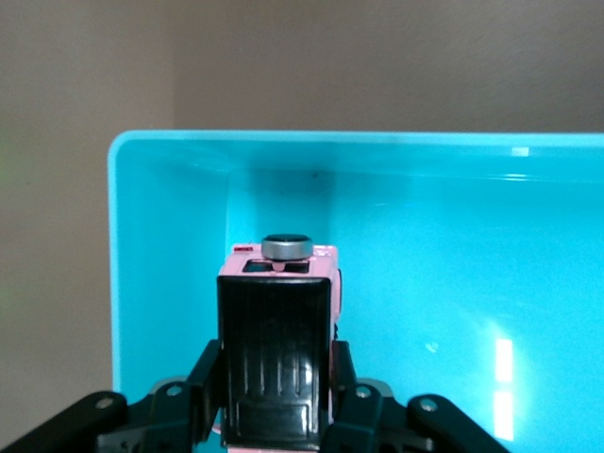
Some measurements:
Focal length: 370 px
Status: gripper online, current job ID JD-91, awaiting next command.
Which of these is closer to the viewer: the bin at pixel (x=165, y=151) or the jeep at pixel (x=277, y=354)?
jeep

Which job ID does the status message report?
JD-91

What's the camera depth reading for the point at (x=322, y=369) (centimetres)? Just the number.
13

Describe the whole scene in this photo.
A black two-fingered gripper reaches in from the bottom edge and is positioned around a pink and black toy vehicle. The toy is at a bright blue rectangular container with a shiny inside. The container rests on a plain brownish-grey surface.

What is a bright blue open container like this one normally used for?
Holding or storing things

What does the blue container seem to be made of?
It seems to be made of smooth, shiny plastic.

